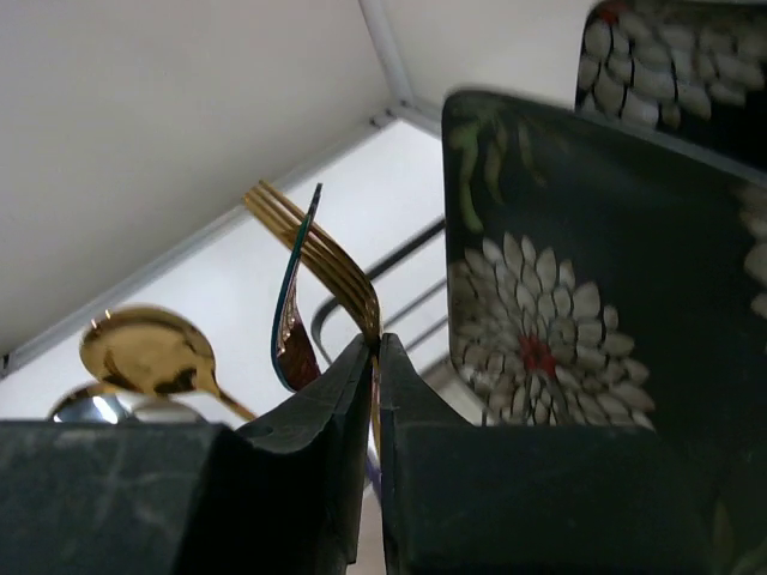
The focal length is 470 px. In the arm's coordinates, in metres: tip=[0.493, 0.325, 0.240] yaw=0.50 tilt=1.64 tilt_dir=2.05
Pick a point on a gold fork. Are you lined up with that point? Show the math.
Gold fork: at (324, 256)
Where the gripper would land if lowered vertically: (375, 344)
Error right in the image ≈ -0.003 m
Error up in the image ≈ 0.006 m
Image right, in the arm's axes = (cos(yaw), sin(yaw)) = (cos(0.50), sin(0.50)) = (0.878, 0.479)
Image up, in the arm's axes = (-sin(yaw), cos(yaw)) = (-0.479, 0.878)
Move = error right · image right + error up · image up = -0.003 · (0.878, 0.479) + 0.006 · (-0.479, 0.878) = (-0.006, 0.004) m
Goal = tip + move = (0.493, 0.325) + (-0.006, 0.004) = (0.487, 0.329) m
Distance to move = √((-0.006)² + 0.004²) = 0.007 m
Lined up (within 0.02 m)? 0.007 < 0.02, so yes
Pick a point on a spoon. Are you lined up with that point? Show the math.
Spoon: at (142, 350)
Where the gripper would land if lowered vertically: (375, 344)
Error right in the image ≈ -0.096 m
Error up in the image ≈ 0.017 m
Image right, in the arm's axes = (cos(yaw), sin(yaw)) = (cos(0.50), sin(0.50)) = (0.878, 0.479)
Image up, in the arm's axes = (-sin(yaw), cos(yaw)) = (-0.479, 0.878)
Move = error right · image right + error up · image up = -0.096 · (0.878, 0.479) + 0.017 · (-0.479, 0.878) = (-0.092, -0.031) m
Goal = tip + move = (0.493, 0.325) + (-0.092, -0.031) = (0.401, 0.294) m
Distance to move = √((-0.092)² + (-0.031)²) = 0.097 m
Lined up (within 0.02 m)? 0.097 ≥ 0.02, so no
